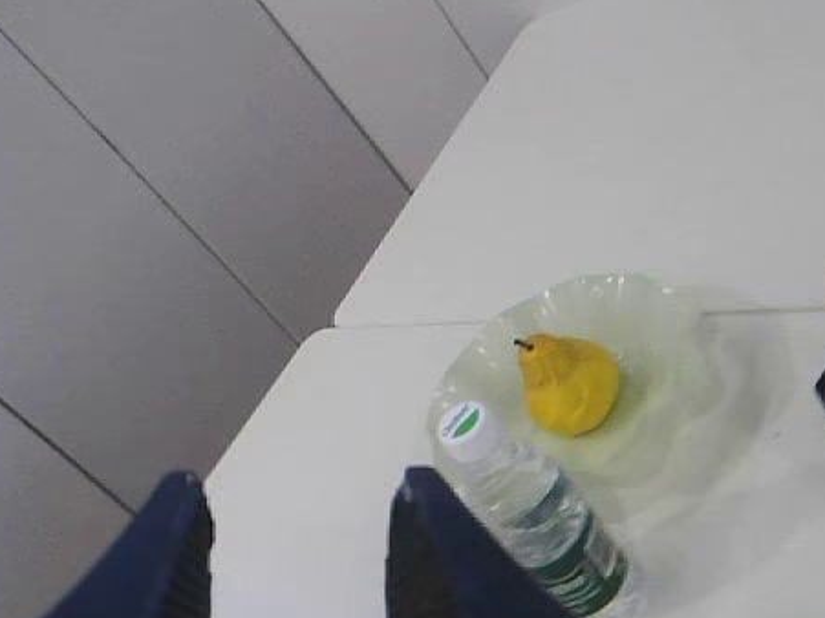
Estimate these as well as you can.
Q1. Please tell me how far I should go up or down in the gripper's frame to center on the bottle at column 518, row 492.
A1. Down: 22.9 cm.

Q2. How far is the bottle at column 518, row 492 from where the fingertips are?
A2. Roughly 40.8 cm.

